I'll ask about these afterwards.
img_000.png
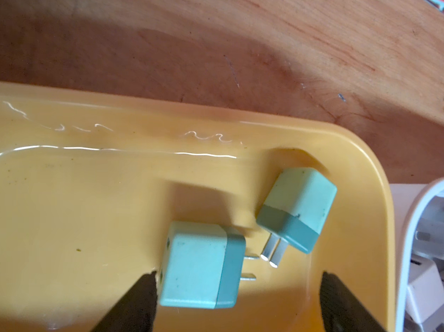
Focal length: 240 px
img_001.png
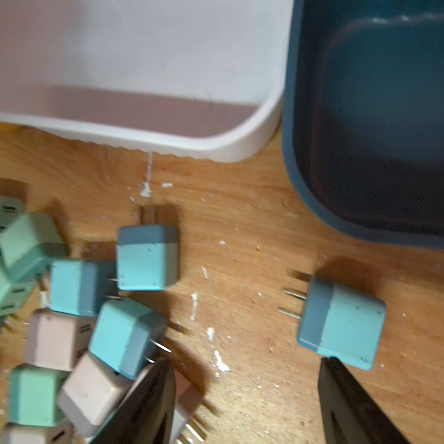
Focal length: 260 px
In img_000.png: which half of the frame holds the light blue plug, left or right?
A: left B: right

B: right

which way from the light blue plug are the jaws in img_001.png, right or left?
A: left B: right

B: right

